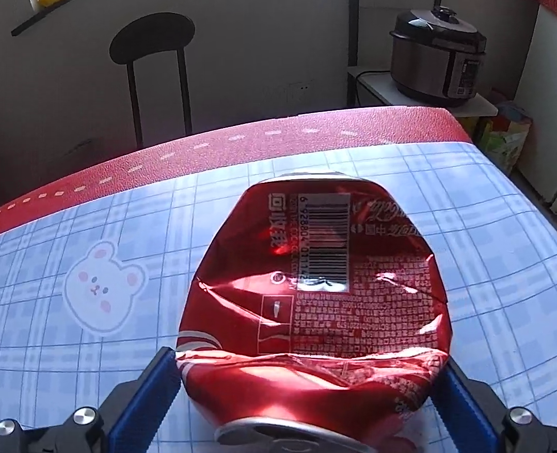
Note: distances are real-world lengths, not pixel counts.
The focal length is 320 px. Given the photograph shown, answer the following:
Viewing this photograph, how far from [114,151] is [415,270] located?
113.0cm

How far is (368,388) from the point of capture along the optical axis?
0.075 metres

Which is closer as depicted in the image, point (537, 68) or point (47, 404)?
point (47, 404)

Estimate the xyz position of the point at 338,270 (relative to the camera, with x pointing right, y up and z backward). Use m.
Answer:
(0.021, -0.016, -0.110)

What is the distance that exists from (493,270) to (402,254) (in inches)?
2.65

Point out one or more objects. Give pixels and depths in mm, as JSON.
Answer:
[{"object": "crushed red can", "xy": [318, 295], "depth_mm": 106}, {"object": "black chair", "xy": [153, 36], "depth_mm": 620}, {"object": "blue checked tablecloth", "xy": [45, 399], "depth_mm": 117}]

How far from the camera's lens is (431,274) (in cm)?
10.2

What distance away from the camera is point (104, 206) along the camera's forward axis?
7.97 inches

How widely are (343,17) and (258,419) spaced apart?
110.1 cm

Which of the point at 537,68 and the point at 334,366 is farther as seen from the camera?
the point at 537,68

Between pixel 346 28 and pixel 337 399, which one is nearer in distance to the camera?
pixel 337 399

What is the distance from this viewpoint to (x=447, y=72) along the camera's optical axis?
66.5 cm

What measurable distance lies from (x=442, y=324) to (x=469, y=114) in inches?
35.62

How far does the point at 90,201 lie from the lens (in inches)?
8.22

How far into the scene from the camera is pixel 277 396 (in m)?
0.078

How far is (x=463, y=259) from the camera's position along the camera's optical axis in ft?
0.458

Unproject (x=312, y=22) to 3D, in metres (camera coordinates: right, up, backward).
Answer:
(0.093, 0.656, -0.860)

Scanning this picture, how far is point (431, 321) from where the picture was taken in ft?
0.302
